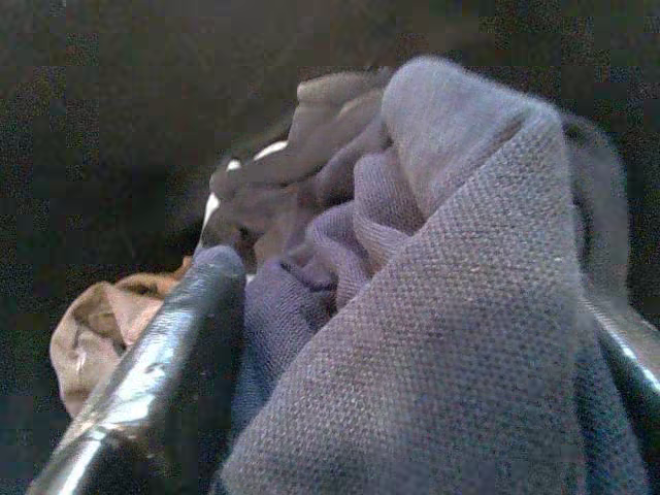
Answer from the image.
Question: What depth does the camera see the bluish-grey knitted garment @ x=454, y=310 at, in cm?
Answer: Estimated at 5.9cm.

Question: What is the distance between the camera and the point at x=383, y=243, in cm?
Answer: 8.8cm or so.

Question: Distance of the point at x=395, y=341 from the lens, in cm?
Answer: Approximately 6.0cm.

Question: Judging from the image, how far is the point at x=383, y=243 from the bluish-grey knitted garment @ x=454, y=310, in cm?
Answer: Approximately 3.2cm.

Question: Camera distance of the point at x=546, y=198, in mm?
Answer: Roughly 61mm from the viewpoint.

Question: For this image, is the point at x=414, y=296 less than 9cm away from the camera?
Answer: yes

